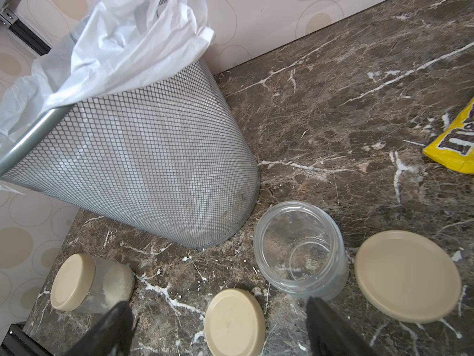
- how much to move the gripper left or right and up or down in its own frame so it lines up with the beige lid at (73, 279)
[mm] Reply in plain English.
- Move the gripper 236 mm left and 184 mm down.
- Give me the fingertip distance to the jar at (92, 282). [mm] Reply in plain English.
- The gap is 338 mm.
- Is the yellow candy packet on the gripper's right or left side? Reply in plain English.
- Right, judging by the image.
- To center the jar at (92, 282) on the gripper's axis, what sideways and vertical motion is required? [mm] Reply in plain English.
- In the tool frame, pointing the fingers straight at the jar at (92, 282) calls for a shift of 209 mm left and 193 mm down.
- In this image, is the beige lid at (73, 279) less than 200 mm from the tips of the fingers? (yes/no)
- no
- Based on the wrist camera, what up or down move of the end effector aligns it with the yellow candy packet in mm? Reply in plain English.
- 23 mm up in the tool frame.
